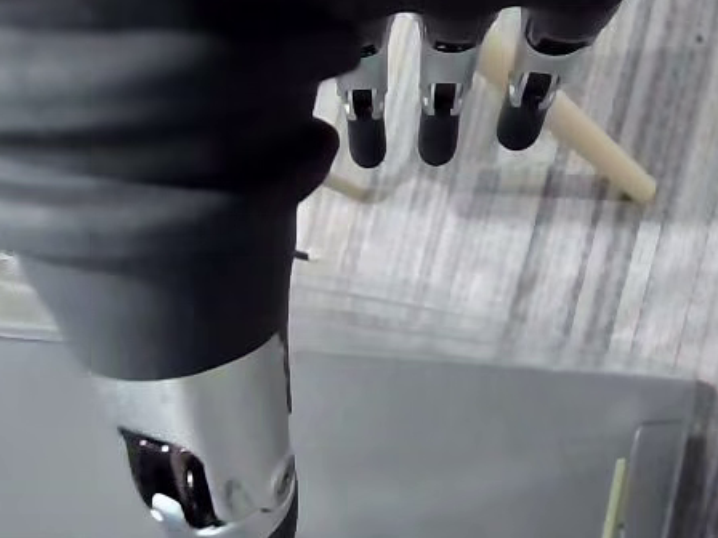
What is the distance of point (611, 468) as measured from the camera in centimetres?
28.6

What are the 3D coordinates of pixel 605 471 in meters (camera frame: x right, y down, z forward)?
(0.149, 0.122, 0.282)

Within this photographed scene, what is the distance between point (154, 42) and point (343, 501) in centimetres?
15.9

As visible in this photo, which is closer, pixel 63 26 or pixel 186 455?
pixel 63 26

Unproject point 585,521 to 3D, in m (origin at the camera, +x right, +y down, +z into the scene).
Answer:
(0.133, 0.147, 0.273)

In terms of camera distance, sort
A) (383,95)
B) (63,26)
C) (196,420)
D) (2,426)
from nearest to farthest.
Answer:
(63,26)
(196,420)
(2,426)
(383,95)

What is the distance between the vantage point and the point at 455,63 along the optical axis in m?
0.14

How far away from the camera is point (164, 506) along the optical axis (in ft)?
0.25

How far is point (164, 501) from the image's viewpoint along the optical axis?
0.248 feet

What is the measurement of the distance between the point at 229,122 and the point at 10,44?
2.0 centimetres

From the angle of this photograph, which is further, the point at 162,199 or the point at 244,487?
the point at 244,487

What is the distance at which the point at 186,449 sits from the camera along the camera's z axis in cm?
7.0

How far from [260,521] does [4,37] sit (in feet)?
0.25

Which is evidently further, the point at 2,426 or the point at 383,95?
the point at 383,95

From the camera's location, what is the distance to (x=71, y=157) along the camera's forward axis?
2.03 inches

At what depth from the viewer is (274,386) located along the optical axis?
7.4cm

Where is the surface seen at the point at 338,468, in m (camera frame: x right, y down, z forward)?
(-0.007, 0.069, 0.167)

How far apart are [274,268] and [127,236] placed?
0.71 inches

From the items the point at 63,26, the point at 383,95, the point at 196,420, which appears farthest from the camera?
the point at 383,95

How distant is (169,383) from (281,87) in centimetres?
4.0

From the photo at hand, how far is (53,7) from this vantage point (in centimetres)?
4.4

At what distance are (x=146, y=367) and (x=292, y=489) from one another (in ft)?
0.13

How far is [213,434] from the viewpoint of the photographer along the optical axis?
0.07 m
